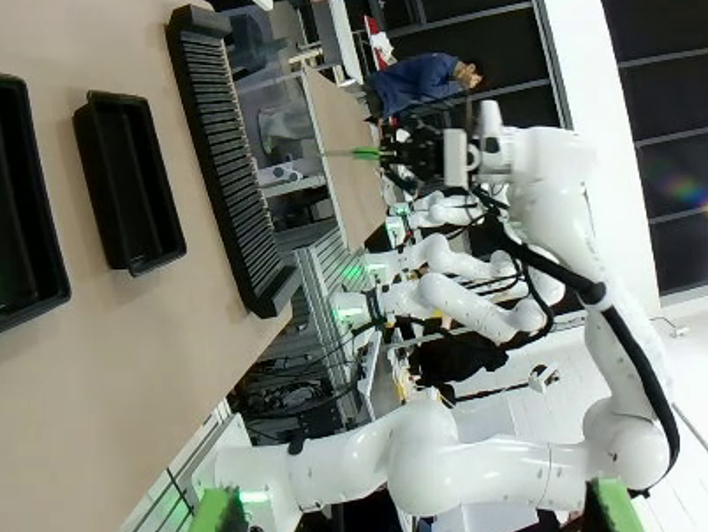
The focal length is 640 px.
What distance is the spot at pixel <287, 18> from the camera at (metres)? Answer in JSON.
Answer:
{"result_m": 4.666}
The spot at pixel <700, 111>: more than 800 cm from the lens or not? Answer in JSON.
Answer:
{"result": false}
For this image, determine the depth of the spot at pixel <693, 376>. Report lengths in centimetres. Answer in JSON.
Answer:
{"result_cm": 393.1}
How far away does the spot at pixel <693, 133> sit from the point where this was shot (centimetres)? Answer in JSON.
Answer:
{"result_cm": 463.3}
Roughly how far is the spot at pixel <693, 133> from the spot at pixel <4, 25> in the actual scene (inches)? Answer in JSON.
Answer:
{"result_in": 206.2}
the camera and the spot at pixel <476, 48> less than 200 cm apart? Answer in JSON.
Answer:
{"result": false}
